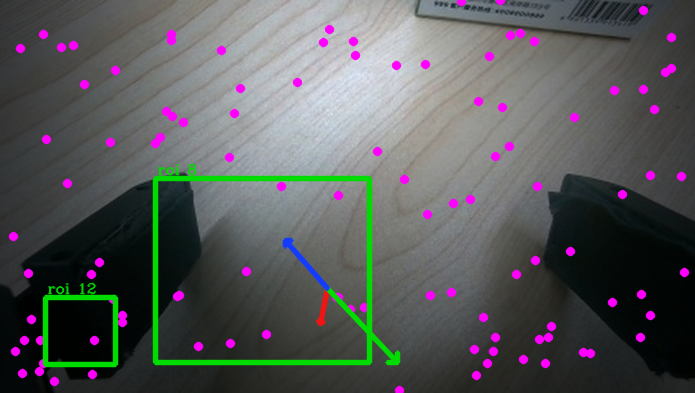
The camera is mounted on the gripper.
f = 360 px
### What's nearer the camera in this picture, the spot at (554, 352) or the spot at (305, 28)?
The spot at (554, 352) is the nearer one.

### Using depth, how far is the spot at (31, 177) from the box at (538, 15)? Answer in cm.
Just about 17.0 cm.

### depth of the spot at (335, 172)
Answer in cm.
I'd say 10.5 cm.

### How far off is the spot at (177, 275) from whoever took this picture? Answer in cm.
I'd estimate 7.6 cm.

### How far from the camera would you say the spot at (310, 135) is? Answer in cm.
11.0 cm.

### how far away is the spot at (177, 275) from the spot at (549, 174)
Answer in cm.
About 10.5 cm.

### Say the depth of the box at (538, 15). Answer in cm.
The camera is 12.3 cm from the box at (538, 15).

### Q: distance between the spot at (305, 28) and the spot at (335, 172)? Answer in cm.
That's roughly 5.7 cm.

